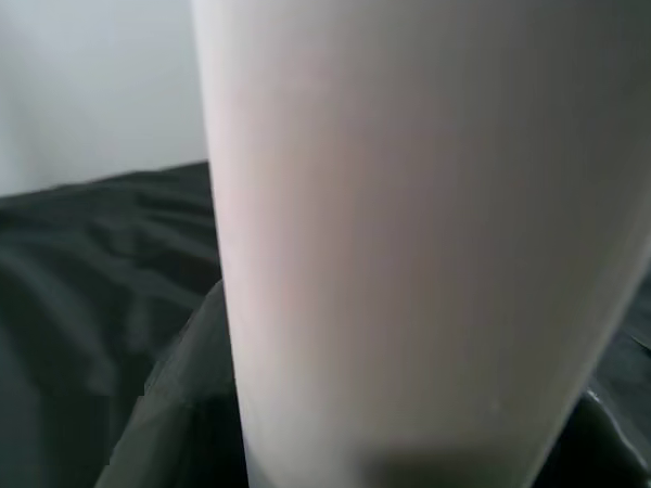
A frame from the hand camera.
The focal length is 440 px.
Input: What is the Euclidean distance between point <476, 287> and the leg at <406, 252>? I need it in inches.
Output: 0.3 inches
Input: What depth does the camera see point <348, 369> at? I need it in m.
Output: 0.052 meters
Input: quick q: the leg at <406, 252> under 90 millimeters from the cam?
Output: yep
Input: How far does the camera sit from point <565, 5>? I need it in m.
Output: 0.036 meters
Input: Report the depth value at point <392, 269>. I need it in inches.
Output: 1.8 inches
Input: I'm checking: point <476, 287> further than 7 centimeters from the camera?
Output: nope
